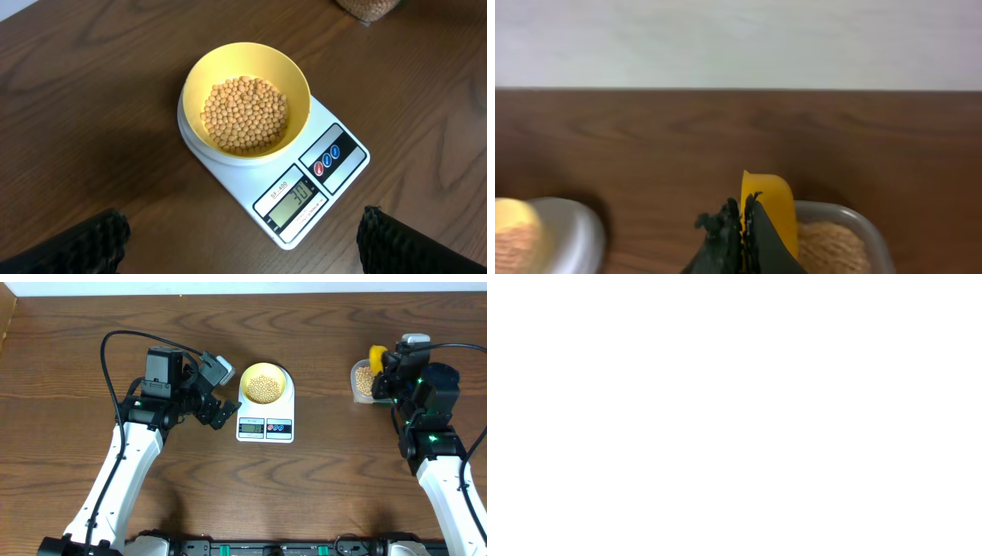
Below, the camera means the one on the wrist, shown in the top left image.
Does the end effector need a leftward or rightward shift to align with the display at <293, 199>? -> right
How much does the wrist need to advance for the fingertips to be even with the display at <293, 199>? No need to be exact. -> about 14 centimetres
